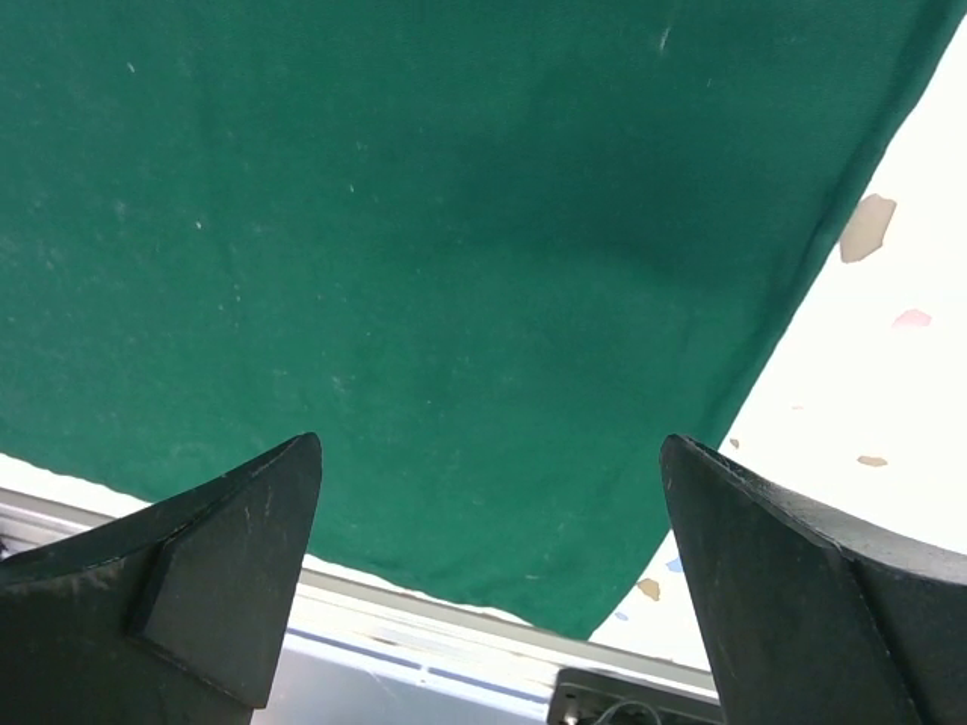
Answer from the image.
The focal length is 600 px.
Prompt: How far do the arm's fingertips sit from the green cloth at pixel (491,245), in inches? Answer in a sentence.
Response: Measured from the fingertips, the green cloth at pixel (491,245) is 2.6 inches away.

